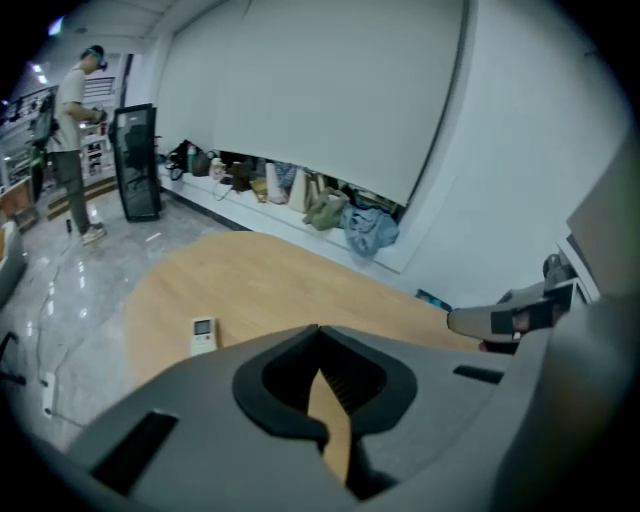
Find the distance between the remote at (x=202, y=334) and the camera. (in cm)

From where the picture was taken, the remote at (x=202, y=334) is about 20.0 centimetres away.

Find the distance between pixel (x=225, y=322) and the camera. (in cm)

From where the picture was taken, pixel (x=225, y=322) is about 24.1 centimetres away.

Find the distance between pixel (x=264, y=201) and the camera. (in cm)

From where the picture was taken, pixel (x=264, y=201) is about 94.3 centimetres away.

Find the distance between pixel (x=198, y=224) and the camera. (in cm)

From where the picture was taken, pixel (x=198, y=224) is about 119.7 centimetres away.

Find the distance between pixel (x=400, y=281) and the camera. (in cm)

From where the picture was taken, pixel (x=400, y=281) is about 88.9 centimetres away.

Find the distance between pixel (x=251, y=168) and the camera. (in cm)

From where the picture was taken, pixel (x=251, y=168) is about 108.4 centimetres away.

